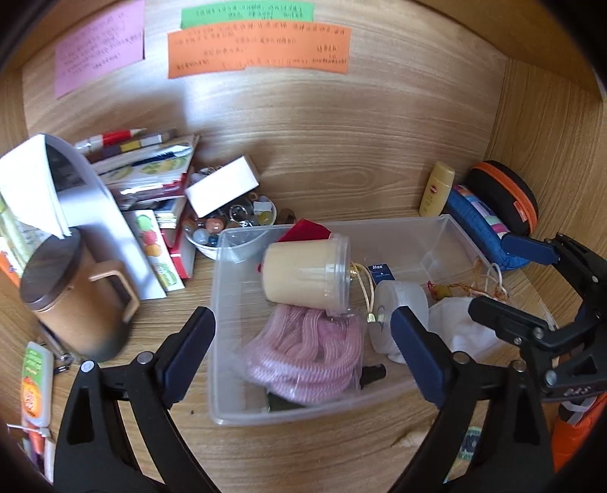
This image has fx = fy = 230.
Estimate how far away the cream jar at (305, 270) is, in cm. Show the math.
Actual size ≈ 5.1 cm
Edges: (305, 241), (305, 306)
Size in pixels = 306 - 241 = 65 px
Depth = focal length · actual size / size in pixels = 230 · 5.1 / 65 = 18.0 cm
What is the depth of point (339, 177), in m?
0.319
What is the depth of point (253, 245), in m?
0.229
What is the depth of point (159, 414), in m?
0.041
